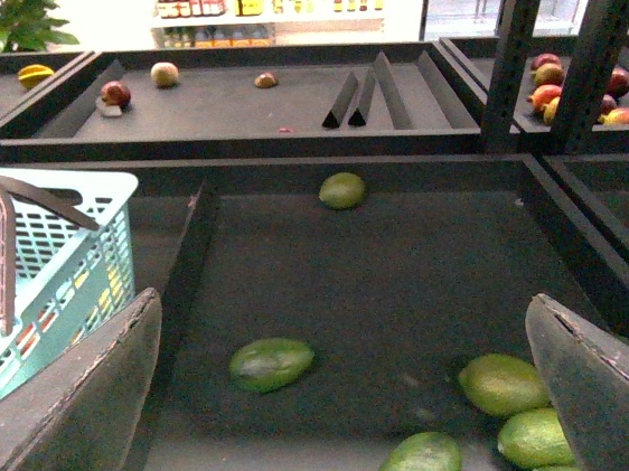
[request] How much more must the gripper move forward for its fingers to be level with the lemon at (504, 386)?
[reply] 23 centimetres
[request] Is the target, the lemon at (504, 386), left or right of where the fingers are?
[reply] Right
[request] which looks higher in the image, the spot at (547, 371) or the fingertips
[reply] The fingertips
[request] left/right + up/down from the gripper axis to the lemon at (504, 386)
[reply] Right: 20 centimetres; down: 32 centimetres
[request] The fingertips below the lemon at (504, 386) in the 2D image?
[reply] No
